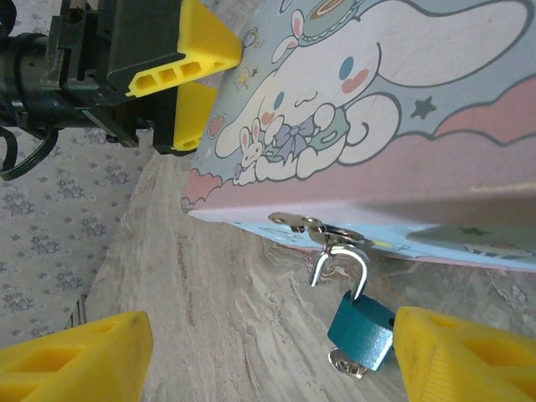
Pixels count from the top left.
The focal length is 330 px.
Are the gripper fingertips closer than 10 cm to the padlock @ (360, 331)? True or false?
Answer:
true
